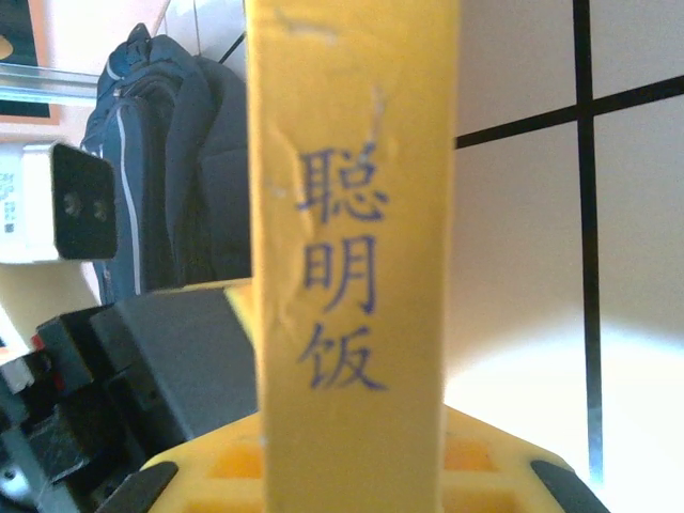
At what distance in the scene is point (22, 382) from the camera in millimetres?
120

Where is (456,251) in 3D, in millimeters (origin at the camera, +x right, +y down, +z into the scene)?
(39, -3, 143)

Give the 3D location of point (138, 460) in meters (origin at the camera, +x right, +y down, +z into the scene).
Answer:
(-0.064, 0.063, 0.132)

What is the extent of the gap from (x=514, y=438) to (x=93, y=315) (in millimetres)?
128

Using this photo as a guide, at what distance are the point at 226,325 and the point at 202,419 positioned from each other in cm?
3.0

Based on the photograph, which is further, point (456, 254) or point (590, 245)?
point (456, 254)

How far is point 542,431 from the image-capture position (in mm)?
123

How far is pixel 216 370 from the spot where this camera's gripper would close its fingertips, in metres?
0.06

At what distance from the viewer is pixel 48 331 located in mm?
128

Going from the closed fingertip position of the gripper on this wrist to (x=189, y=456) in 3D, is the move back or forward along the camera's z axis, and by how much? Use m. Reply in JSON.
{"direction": "back", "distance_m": 0.029}

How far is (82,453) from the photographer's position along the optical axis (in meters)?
0.12

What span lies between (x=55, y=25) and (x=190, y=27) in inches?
10.85

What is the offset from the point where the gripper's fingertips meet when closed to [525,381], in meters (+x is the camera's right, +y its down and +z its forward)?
(0.053, 0.002, 0.033)

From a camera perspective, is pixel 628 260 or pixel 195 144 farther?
pixel 195 144

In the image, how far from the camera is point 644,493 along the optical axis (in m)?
0.10

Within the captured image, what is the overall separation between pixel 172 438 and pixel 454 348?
0.320ft

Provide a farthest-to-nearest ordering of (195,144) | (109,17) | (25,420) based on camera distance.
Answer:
(109,17) > (195,144) > (25,420)

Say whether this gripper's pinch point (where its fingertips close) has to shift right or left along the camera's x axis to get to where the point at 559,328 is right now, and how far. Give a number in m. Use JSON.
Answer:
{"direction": "right", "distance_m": 0.058}

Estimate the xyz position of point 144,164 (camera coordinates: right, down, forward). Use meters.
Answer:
(-0.130, -0.064, 0.277)

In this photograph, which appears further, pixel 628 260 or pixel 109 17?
pixel 109 17

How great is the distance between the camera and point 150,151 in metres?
0.28

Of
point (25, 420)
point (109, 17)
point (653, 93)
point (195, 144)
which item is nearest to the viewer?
point (653, 93)

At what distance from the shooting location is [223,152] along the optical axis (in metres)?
0.24

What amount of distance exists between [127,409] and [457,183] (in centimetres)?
12.8

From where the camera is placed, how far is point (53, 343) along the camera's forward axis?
12.7 cm

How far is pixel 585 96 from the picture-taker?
10.2 centimetres

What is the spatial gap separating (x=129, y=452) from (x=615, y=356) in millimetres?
143
